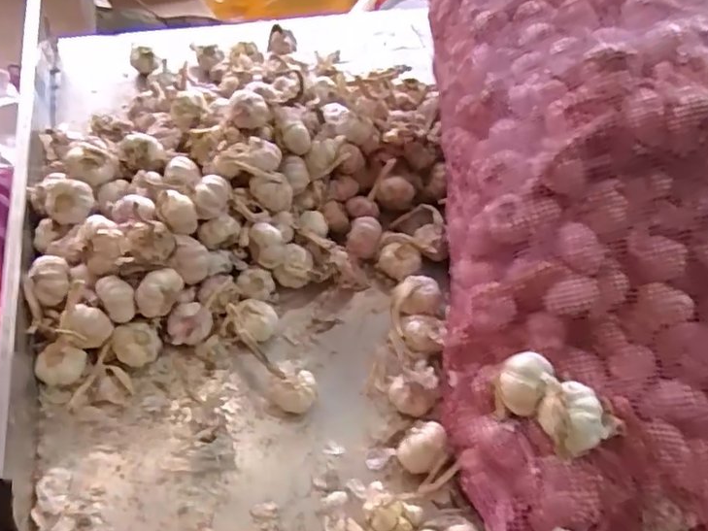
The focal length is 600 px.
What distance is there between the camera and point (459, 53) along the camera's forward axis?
0.678 meters

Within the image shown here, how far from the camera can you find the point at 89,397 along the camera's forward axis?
0.530 meters

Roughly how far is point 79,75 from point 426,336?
879 millimetres

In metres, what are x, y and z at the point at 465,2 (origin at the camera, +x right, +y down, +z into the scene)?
(0.122, -0.291, 0.682)

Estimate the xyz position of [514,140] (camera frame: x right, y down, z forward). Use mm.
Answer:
(144, -113, 560)

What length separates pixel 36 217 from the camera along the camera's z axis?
595 millimetres

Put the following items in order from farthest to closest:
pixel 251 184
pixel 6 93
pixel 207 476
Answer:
pixel 6 93
pixel 251 184
pixel 207 476

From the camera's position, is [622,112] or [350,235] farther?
[350,235]

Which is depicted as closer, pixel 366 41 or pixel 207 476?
pixel 207 476

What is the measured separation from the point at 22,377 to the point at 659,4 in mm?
671

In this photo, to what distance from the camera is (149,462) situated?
0.503 meters

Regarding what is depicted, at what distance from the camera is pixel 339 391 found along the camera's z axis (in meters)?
0.578

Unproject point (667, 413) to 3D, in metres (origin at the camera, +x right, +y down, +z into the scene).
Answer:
(0.240, 0.114, 0.483)

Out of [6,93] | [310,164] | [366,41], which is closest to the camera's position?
[310,164]

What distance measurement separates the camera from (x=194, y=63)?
93.1cm

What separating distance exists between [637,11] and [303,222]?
37.6 cm

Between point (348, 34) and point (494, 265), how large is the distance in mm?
642

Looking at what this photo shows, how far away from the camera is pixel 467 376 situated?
0.524 meters

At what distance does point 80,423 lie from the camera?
0.516 m

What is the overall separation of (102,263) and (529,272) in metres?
0.380

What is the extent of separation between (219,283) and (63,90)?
484 mm

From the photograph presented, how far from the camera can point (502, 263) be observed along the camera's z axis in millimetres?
546

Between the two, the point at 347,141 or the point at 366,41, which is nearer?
the point at 347,141
